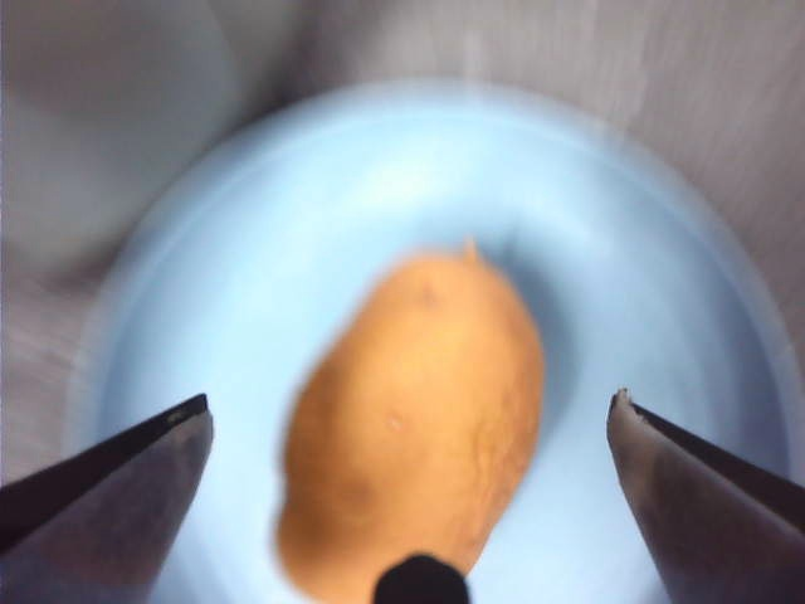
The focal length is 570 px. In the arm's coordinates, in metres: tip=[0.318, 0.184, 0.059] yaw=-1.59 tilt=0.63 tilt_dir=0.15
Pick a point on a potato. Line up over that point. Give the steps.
Potato: at (415, 429)
Where the gripper would land: (412, 409)
Error right in the image ≈ 0.002 m
Error up in the image ≈ -0.004 m
Image right, in the arm's axes = (cos(yaw), sin(yaw)) = (cos(-1.59), sin(-1.59)) = (-0.019, -1.000)
Image up, in the arm's axes = (-sin(yaw), cos(yaw)) = (1.000, -0.019)
Move = error right × image right + error up × image up = 0.002 × (-0.019, -1.000) + (-0.004) × (1.000, -0.019) = (-0.004, -0.002) m
Goal = tip + move = (0.318, 0.184) + (-0.004, -0.002) = (0.314, 0.182) m
Distance to move = √((-0.004)² + (-0.002)²) = 0.004 m
Already lined up (within 0.02 m)? 0.004 < 0.02, so yes
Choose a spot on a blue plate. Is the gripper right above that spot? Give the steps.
Blue plate: at (629, 227)
Where the gripper would land: (412, 409)
Error right in the image ≈ 0.063 m
Error up in the image ≈ 0.057 m
Image right, in the arm's axes = (cos(yaw), sin(yaw)) = (cos(-1.59), sin(-1.59)) = (-0.019, -1.000)
Image up, in the arm's axes = (-sin(yaw), cos(yaw)) = (1.000, -0.019)
Move = error right × image right + error up × image up = 0.063 × (-0.019, -1.000) + 0.057 × (1.000, -0.019) = (0.056, -0.064) m
Goal = tip + move = (0.318, 0.184) + (0.056, -0.064) = (0.374, 0.120) m
Distance to move = √(0.056² + (-0.064)²) = 0.085 m
Lined up (within 0.02 m)? 0.085 ≥ 0.02, so no
